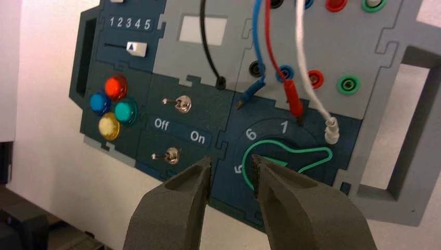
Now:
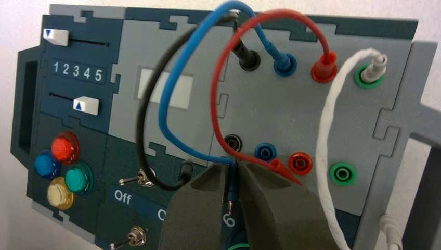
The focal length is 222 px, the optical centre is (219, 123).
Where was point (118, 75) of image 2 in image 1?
[164, 23]
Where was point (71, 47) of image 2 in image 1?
[126, 4]
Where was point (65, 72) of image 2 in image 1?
[119, 24]
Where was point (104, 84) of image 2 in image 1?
[152, 32]
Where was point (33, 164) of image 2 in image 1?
[88, 103]
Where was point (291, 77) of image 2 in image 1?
[308, 10]
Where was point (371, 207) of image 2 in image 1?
[371, 110]
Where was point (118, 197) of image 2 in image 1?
[158, 125]
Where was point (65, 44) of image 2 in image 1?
[121, 1]
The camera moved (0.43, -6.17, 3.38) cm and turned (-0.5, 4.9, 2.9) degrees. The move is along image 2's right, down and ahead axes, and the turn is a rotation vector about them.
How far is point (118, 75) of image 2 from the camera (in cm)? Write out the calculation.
Match in image 1: (164, 23)
Lens distortion: small
Without the rotation = (164, 23) rotated by (0.5, -4.9, -2.9) degrees = (138, 21)
Shift in y = 21 - 75 = -54 px
Pixels from centre = 21 - 123 = -102 px
Depth = (focal length * move down - pixels from centre * move ahead) / shift = (222 * (-6.17) - (-102) * 3.38) / (-54) = (-1369.74 - (-344.76)) / (-54) = -1024.98 / (-54) = 19.0 cm
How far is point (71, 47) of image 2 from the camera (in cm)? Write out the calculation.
Match in image 1: (126, 4)
Lens distortion: small
Without the rotation = (126, 4) rotated by (0.5, -4.9, -2.9) degrees = (96, 2)
Shift in y = 2 - 47 = -45 px
Pixels from centre = 2 - 123 = -121 px
Depth = (focal length * move down - pixels from centre * move ahead) / shift = (222 * (-6.17) - (-121) * 3.38) / (-45) = (-1369.74 - (-408.98)) / (-45) = -960.76 / (-45) = 21.4 cm
